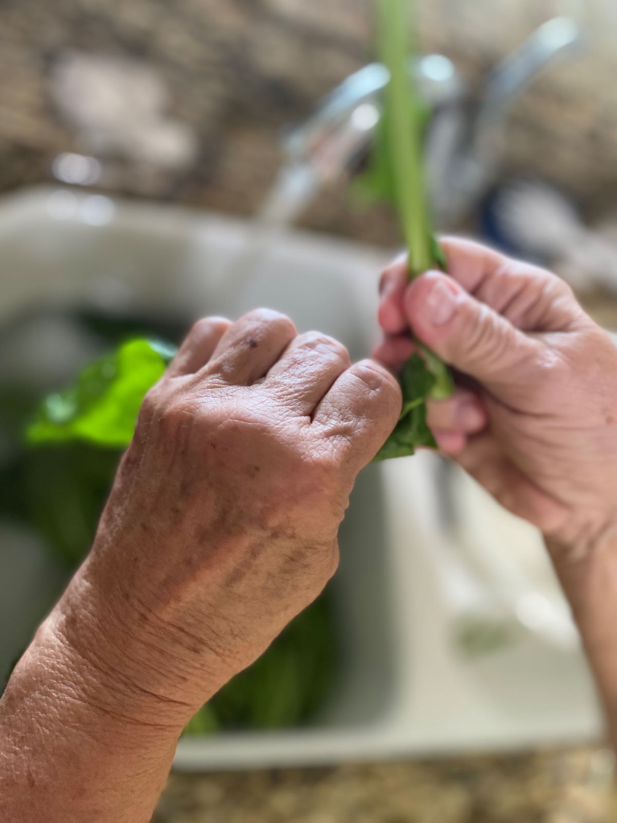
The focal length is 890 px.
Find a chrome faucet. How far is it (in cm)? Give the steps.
Location: (447, 128)
Edge pixels: (289, 165), (578, 45)
Span in pixels = √((578 − 289)² + (165 − 45)²) = 313 px
True span ≈ 21.0 cm
Depth = focal length × true span ÷ span in pixels = 890 × 21.0 ÷ 313 = 59.7 cm
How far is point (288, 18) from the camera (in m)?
0.620
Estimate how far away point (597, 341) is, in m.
0.307
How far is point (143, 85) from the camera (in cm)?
62.1
